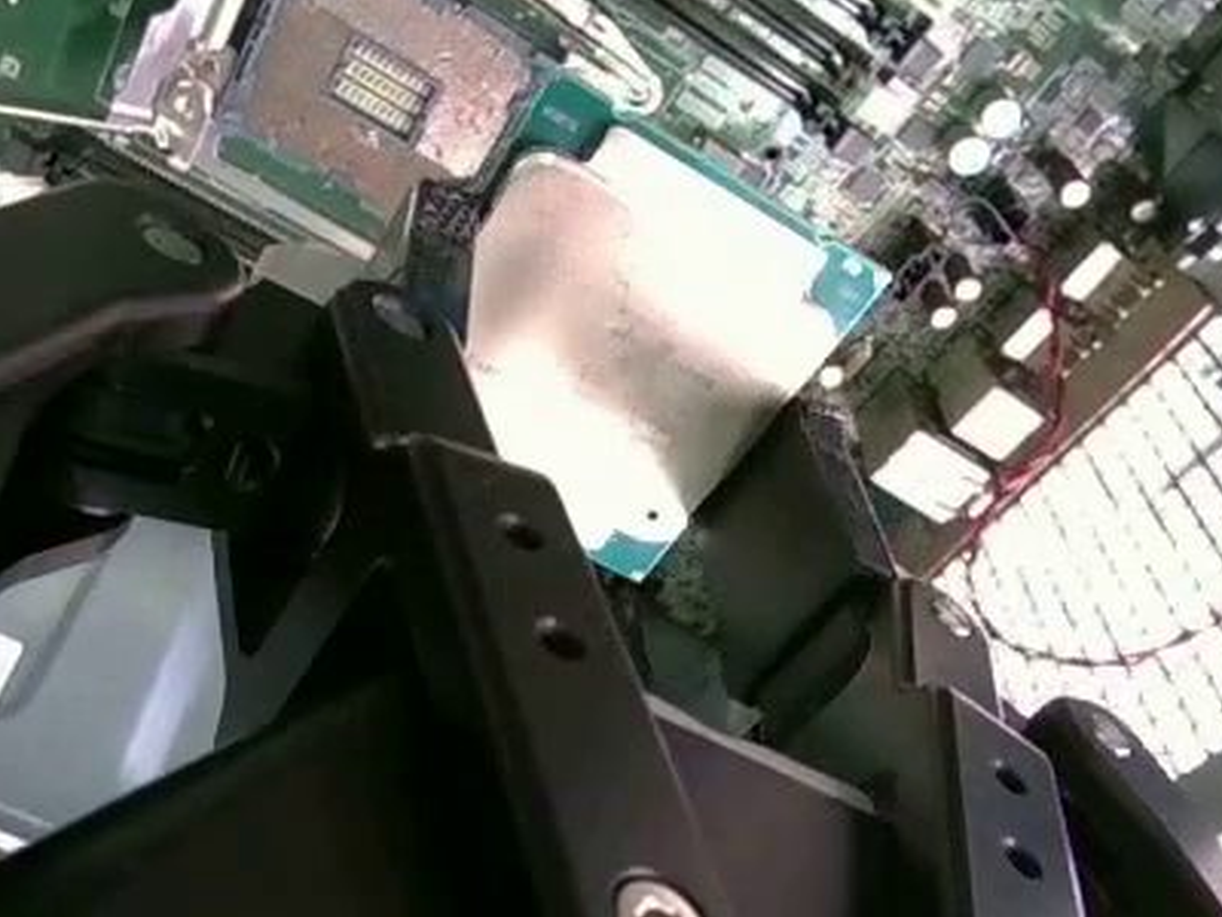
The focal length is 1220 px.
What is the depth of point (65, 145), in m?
0.269
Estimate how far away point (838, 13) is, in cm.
24.3
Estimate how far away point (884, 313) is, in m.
0.287
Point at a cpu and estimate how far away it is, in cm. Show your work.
Location: (636, 349)
Edges: (492, 205), (760, 432)
Size in pixels = sqrt((760 - 492)^2 + (432 - 205)^2) = 351 px
True size: about 4.4 cm
Depth = focal length * true size / size in pixels = 1220 * 4.4 / 351 = 15.3 cm
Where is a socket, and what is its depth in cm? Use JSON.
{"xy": [365, 74], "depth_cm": 25.7}
